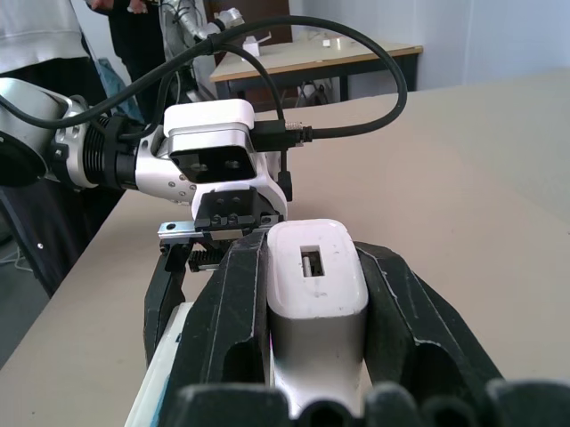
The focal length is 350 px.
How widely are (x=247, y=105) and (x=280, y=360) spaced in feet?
0.476

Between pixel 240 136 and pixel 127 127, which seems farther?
pixel 127 127

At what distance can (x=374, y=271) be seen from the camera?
0.077 m

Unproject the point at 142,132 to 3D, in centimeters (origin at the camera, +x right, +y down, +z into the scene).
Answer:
(-11.0, -6.4, 28.0)

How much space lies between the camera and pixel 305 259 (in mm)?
87

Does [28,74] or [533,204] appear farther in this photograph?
[28,74]

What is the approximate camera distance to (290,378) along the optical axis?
3.33 inches

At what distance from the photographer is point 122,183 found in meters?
0.295

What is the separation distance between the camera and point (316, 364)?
0.267 ft

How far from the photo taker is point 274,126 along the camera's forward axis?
0.665 ft

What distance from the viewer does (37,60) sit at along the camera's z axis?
79.2 cm

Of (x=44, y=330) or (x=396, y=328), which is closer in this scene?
(x=396, y=328)

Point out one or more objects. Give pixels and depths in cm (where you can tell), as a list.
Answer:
- white charger (316,280): 7.9 cm
- person (53,27): 81.5 cm
- desk (312,53)

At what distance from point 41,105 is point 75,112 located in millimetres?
24

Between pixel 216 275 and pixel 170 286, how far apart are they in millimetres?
126

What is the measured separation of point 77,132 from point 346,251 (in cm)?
27.0

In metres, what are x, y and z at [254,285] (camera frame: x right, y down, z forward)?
(-0.005, 0.014, 0.069)

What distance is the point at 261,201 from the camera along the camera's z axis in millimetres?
222
